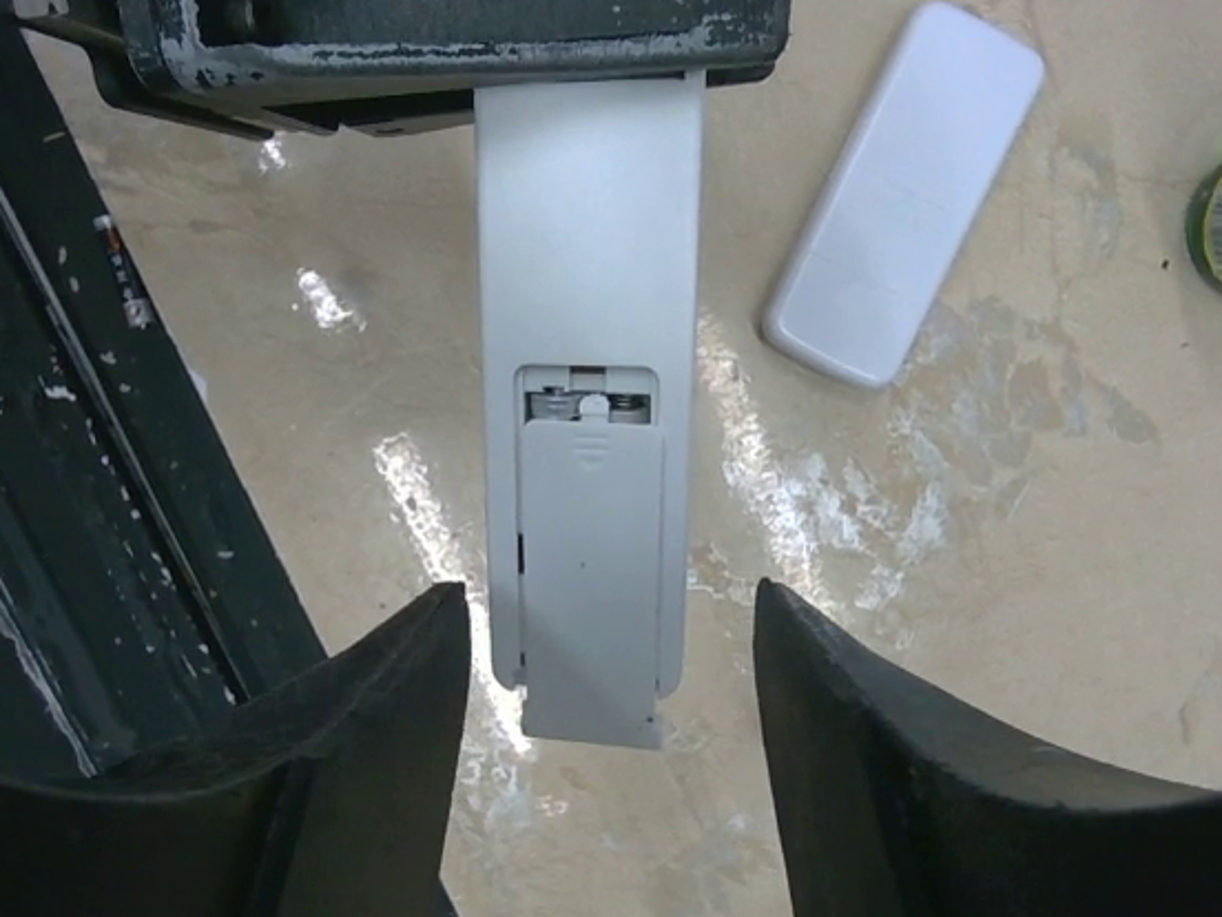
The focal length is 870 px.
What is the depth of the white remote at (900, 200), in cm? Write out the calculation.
Real span ≈ 13.4 cm
Endpoints: (817, 368), (988, 25)
Span in the image = √((988 - 817)² + (368 - 25)²) = 383 px
Distance from the camera = focal length · real span / span in the image = 870 · 13.4 / 383 = 30.4 cm
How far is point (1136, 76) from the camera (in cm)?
32.5
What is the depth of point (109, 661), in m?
0.337
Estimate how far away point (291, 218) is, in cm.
32.1
